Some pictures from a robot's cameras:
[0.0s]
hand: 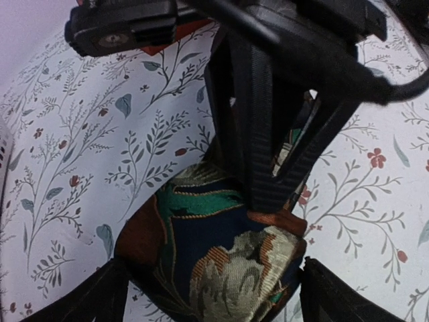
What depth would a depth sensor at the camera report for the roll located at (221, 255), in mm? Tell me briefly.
Roughly 77 millimeters from the viewpoint.
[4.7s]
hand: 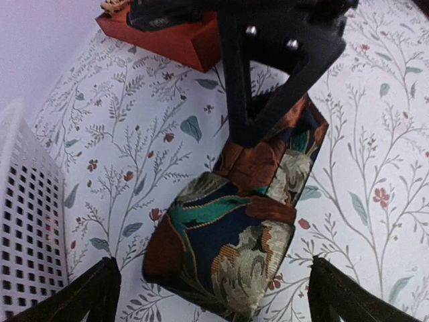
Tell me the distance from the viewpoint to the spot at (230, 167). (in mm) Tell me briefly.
About 182 millimeters.
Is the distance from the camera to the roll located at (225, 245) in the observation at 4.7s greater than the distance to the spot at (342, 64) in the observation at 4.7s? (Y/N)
N.
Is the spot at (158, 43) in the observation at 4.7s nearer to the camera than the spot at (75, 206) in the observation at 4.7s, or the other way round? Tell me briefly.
The spot at (75, 206) in the observation at 4.7s is nearer the lens.
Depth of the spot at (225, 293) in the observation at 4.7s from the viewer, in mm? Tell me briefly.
Estimated at 91 millimeters.
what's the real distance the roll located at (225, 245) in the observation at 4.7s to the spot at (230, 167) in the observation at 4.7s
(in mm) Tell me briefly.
Approximately 89 millimeters.
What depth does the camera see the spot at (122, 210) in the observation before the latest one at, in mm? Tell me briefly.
It's 159 millimeters away.
